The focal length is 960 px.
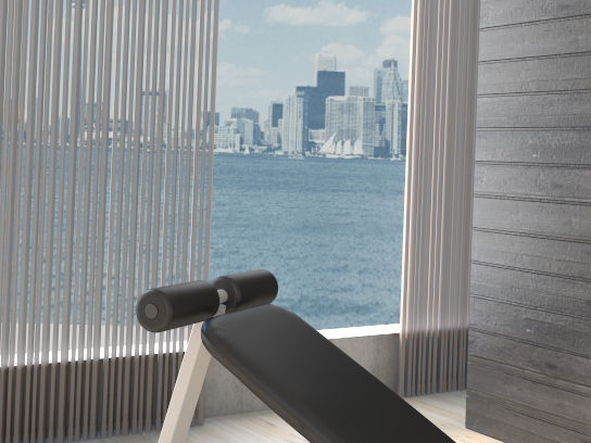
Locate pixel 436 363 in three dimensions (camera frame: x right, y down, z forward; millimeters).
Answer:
(610, 611, 4225)

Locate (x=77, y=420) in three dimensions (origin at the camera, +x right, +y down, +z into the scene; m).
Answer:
(-0.74, 0.68, 3.36)

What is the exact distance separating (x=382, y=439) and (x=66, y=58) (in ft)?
6.44

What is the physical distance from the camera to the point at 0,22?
3.10m

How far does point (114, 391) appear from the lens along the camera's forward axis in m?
3.47

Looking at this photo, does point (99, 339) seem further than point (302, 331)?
Yes

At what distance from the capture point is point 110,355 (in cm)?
353

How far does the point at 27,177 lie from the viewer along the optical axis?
3.20m

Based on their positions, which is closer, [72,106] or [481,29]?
[72,106]

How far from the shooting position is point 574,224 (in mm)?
3252

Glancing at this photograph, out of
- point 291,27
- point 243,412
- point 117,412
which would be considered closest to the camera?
point 117,412

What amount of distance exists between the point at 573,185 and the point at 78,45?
1.75 metres

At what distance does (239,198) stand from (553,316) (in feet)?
97.2

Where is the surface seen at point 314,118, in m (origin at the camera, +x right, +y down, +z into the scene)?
(0.65, -3.51, 32.71)

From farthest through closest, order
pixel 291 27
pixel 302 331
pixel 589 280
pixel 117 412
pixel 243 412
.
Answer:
pixel 291 27, pixel 243 412, pixel 117 412, pixel 589 280, pixel 302 331

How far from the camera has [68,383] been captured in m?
3.42

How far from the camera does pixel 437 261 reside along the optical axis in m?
4.19

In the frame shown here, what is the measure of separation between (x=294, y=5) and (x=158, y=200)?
29.9m

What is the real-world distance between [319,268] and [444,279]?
28.9m

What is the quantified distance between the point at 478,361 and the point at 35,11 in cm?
203

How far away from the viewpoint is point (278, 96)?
107ft

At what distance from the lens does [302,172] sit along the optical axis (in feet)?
108

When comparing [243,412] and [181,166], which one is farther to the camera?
[243,412]
